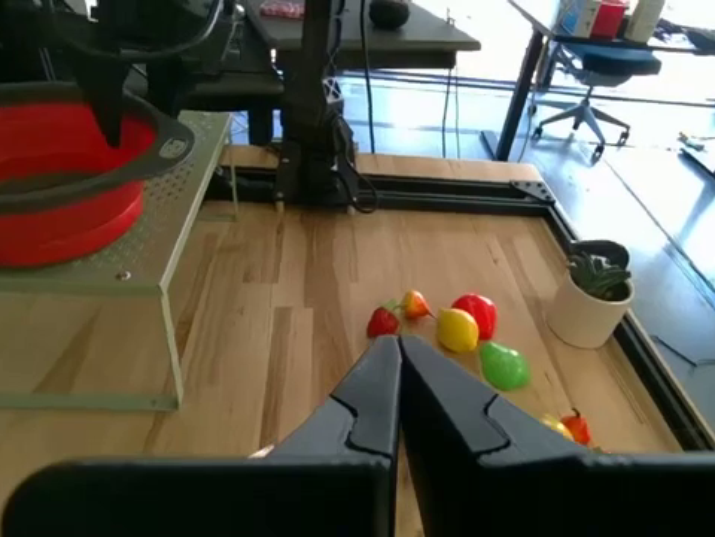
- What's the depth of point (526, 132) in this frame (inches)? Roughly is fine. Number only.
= 123
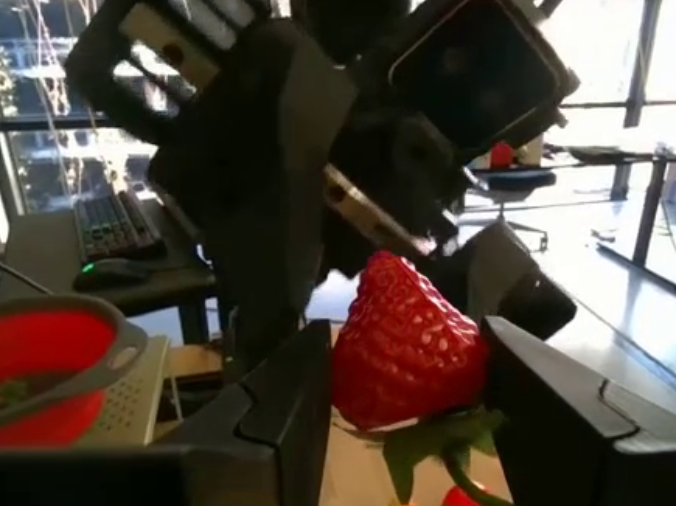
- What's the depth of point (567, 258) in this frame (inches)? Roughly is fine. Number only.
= 128
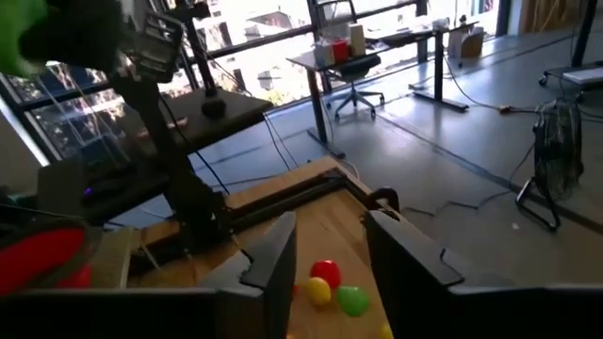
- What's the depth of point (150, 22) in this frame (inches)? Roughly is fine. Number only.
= 10
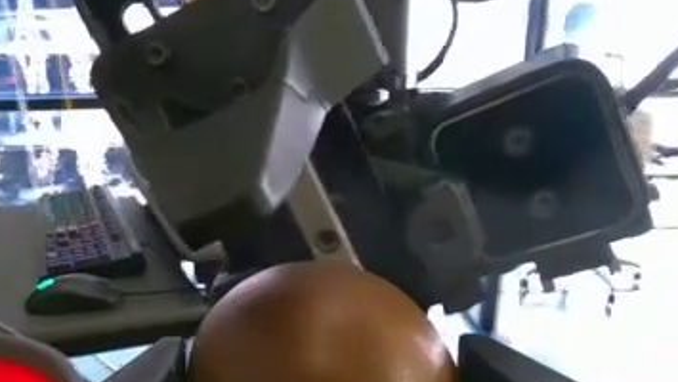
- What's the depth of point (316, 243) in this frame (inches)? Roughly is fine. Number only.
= 6
